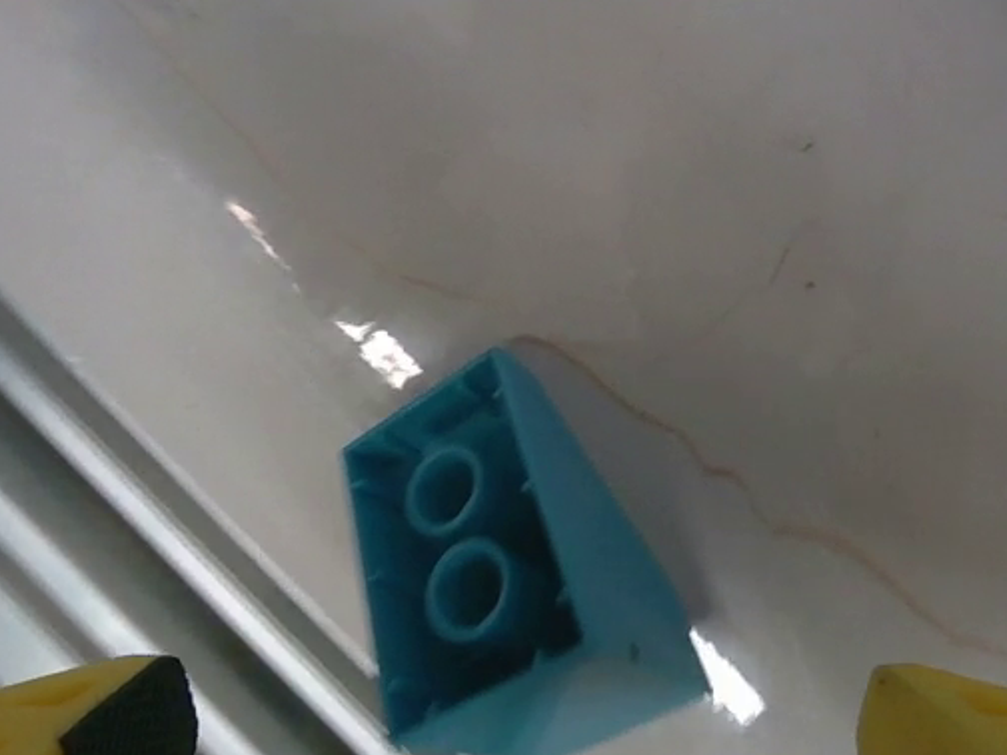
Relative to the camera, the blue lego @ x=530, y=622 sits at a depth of 10 cm.
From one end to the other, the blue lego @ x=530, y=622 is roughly 6 cm.
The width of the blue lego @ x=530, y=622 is 4 cm.
